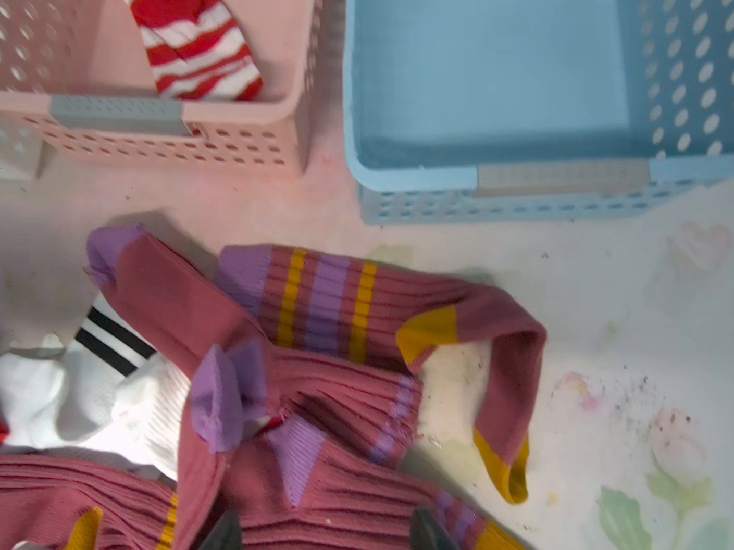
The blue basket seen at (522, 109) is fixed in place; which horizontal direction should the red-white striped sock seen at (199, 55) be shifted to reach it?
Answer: right
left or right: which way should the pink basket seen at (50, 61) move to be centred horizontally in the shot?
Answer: right
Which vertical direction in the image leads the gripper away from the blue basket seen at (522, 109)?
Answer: down
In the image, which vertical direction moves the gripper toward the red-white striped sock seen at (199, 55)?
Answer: up
